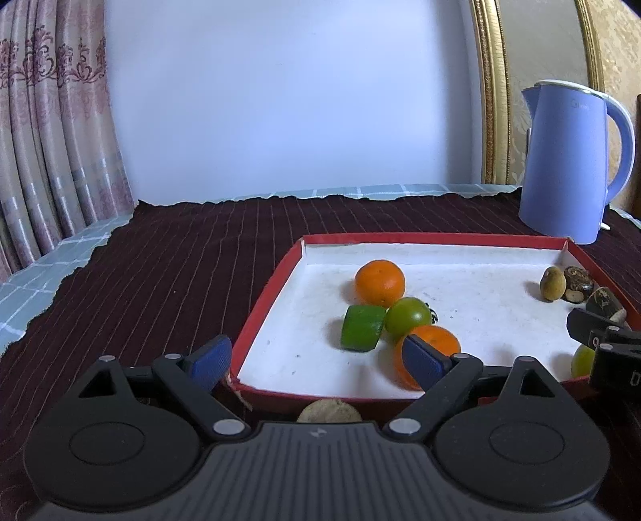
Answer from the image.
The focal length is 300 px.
(1) Is the tray near (479,283) on the right-hand or left-hand side of the orange near (379,283) in this picture?
Solution: right
(2) left or right: which way does the blue kettle go to reach the green fruit near (361,330)?
Solution: left
(3) Does the tray near (479,283) need to move down or up in the image so that it reaches the blue kettle?
Solution: up
(4) Quick check: is the green fruit near (361,330) more than 6 centimeters wide? Reply YES or NO.
Solution: NO
